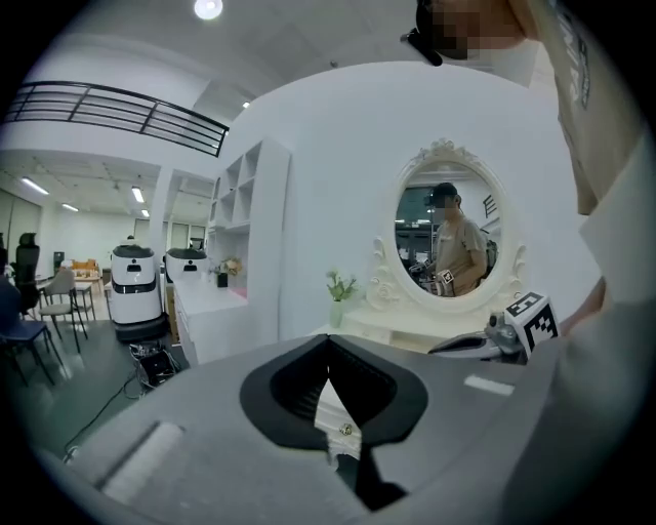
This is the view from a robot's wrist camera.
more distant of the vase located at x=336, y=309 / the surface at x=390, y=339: The vase located at x=336, y=309
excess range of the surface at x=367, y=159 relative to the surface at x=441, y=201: 0.193 meters
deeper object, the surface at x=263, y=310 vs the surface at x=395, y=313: The surface at x=263, y=310
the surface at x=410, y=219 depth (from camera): 0.622 meters
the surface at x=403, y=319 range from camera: 0.574 meters
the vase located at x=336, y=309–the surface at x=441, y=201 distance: 0.665 meters
